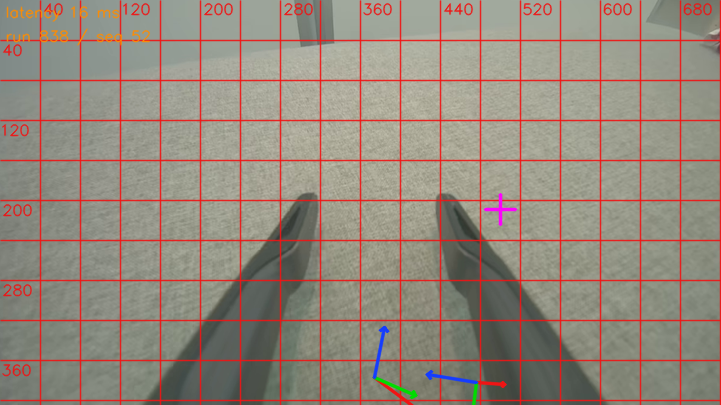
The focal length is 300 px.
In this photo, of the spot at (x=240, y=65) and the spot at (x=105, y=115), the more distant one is the spot at (x=240, y=65).
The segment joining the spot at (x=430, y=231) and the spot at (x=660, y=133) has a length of 16.5 centimetres.
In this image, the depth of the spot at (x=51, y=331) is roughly 8.9 centimetres.
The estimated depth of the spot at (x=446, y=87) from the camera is 19.2 centimetres.
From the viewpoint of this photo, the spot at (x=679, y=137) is 15.9 centimetres away.
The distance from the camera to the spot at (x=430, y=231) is 11.3 centimetres.
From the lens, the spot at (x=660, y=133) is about 16.1 centimetres away.
